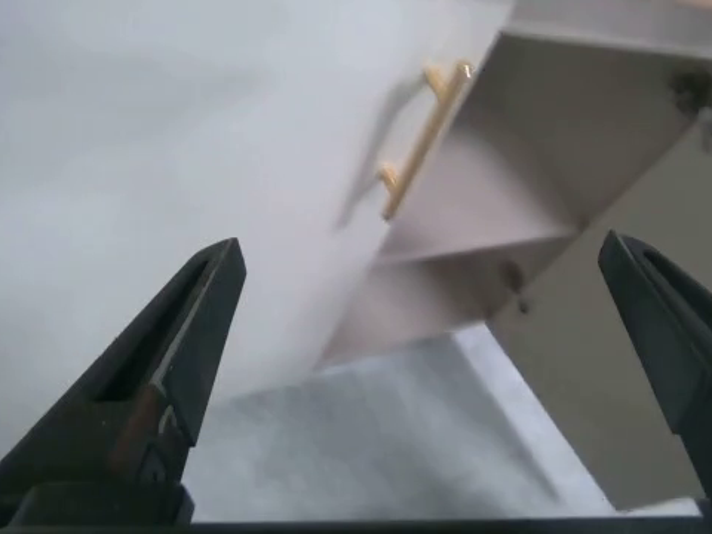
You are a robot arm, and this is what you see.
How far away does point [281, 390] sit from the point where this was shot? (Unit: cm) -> 83.1
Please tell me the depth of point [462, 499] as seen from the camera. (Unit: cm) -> 82.4
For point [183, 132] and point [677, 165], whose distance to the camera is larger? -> point [677, 165]
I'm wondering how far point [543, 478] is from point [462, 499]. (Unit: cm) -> 18.7
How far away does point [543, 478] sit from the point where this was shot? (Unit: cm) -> 89.4
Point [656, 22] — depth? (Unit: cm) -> 33.0
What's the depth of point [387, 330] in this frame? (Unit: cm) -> 80.9
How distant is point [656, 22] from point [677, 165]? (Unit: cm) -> 29.1
